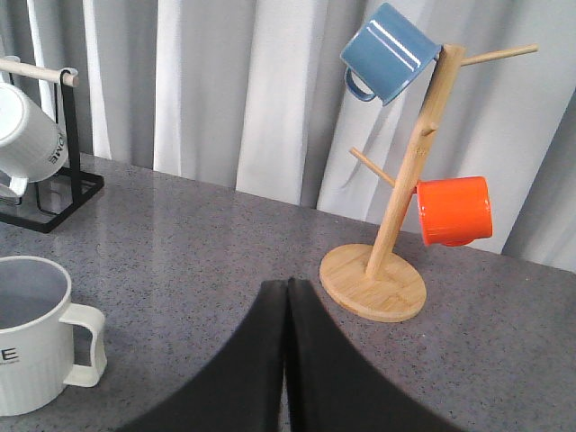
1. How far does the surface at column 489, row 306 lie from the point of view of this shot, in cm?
55.5 centimetres from the camera.
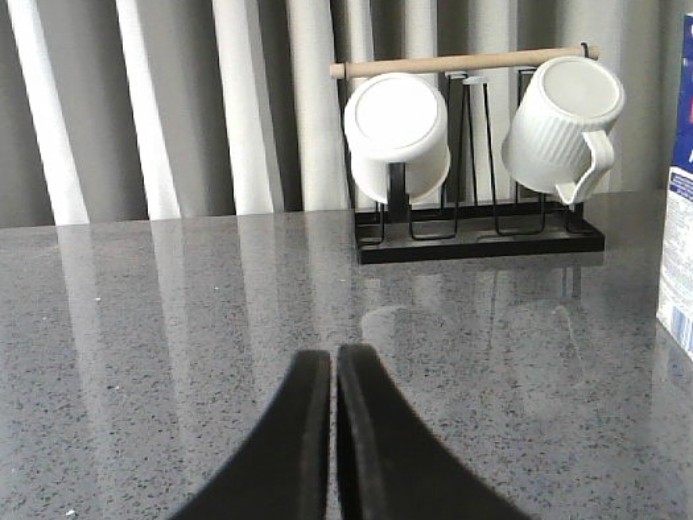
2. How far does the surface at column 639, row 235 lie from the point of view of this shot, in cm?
62.4 centimetres from the camera.
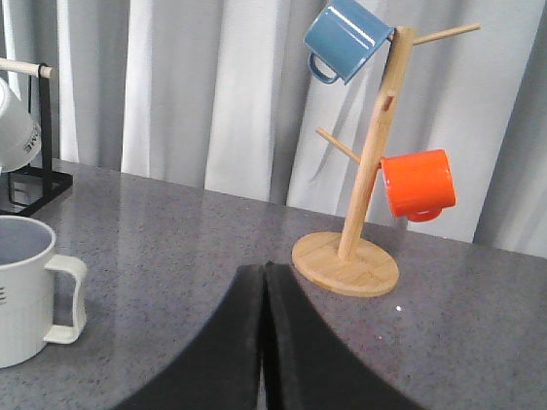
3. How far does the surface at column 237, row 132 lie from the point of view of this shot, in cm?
71.4 centimetres from the camera.
